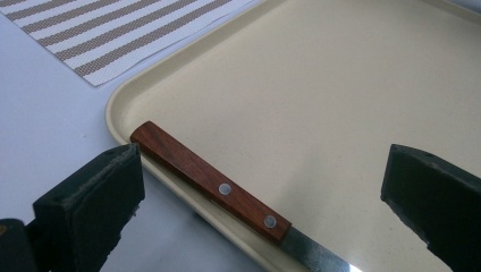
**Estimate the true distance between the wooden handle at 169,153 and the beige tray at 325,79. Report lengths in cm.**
14.0 centimetres

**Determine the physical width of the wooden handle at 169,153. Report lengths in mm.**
13 millimetres

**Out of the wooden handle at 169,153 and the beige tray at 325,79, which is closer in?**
The wooden handle

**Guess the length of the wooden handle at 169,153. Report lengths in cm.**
9.7 centimetres

